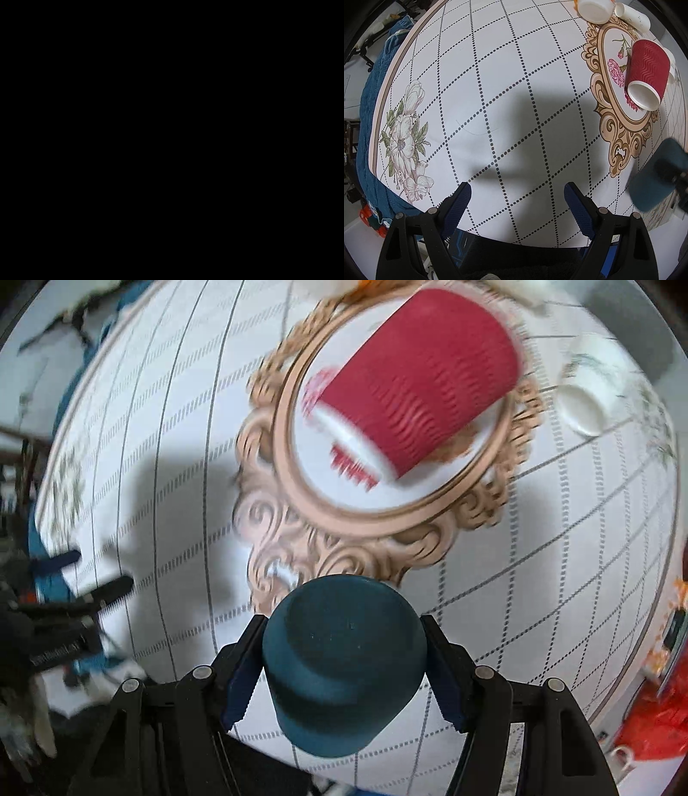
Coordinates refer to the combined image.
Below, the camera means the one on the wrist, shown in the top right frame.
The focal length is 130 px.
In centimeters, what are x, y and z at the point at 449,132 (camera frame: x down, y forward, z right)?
(-3.9, 32.4, -18.4)

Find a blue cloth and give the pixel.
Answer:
[372, 107]

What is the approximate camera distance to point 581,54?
0.308 meters

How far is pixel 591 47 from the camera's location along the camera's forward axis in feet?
0.991

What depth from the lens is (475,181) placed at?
1.104 ft

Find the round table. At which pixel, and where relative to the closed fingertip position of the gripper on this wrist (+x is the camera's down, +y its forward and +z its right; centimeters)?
(494, 86), offset (-19.2, 18.5, -5.9)

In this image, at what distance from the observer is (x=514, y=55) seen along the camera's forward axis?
1.009 ft

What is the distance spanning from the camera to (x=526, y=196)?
1.126 feet

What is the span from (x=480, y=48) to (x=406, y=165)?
44.7 cm

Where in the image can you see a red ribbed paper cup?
(647, 73)

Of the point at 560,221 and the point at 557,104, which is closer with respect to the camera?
the point at 557,104

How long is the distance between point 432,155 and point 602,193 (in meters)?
0.546

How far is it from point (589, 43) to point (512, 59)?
0.289 meters

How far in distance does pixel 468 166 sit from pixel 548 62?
1.198ft

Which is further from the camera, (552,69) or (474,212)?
(474,212)

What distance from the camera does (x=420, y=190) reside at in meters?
0.338

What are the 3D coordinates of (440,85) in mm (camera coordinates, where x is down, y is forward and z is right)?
(-179, 311, -227)

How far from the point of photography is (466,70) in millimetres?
309

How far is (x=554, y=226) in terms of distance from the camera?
35.6 cm
